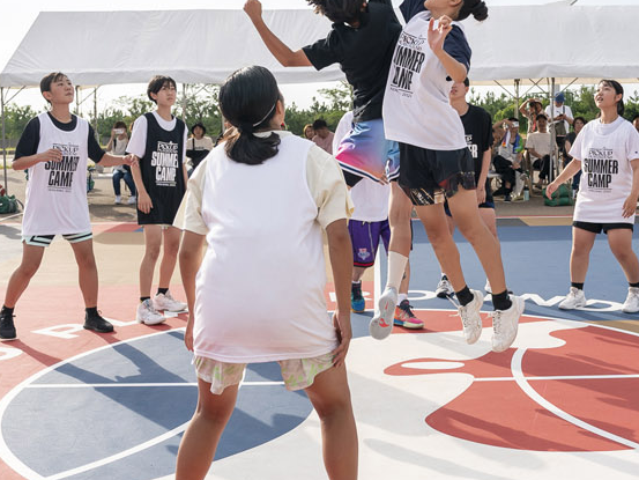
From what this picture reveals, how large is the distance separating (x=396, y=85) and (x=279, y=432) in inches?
82.5

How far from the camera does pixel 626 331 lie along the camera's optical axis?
7166mm

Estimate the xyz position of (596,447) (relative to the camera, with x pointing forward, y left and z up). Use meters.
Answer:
(4.66, -1.39, -1.03)

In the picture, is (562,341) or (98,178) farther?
(98,178)

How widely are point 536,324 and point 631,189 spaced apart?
1.43m

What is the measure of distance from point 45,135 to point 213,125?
61.6 feet

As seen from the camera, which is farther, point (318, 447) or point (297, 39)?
point (297, 39)

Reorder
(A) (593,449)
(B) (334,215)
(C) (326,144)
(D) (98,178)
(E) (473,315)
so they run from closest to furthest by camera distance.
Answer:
(B) (334,215)
(A) (593,449)
(E) (473,315)
(C) (326,144)
(D) (98,178)

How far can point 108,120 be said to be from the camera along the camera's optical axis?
36936 mm

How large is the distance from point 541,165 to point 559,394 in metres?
15.0

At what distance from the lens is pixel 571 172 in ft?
26.1

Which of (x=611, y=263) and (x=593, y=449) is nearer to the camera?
(x=593, y=449)

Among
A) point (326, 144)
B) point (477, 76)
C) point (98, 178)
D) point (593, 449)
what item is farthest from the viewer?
point (98, 178)

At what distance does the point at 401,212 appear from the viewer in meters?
5.98

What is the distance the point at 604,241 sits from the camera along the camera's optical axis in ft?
43.0

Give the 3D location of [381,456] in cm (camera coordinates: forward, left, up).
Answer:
(468, -32, -106)

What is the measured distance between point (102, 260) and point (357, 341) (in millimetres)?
5887

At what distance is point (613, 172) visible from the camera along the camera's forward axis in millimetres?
7920

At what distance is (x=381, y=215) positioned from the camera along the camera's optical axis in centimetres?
805

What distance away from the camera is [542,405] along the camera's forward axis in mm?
5345

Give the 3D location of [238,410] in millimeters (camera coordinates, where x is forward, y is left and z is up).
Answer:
(5529, 453, -972)

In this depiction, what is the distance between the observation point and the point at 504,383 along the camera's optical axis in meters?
5.81

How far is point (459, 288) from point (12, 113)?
3863 cm
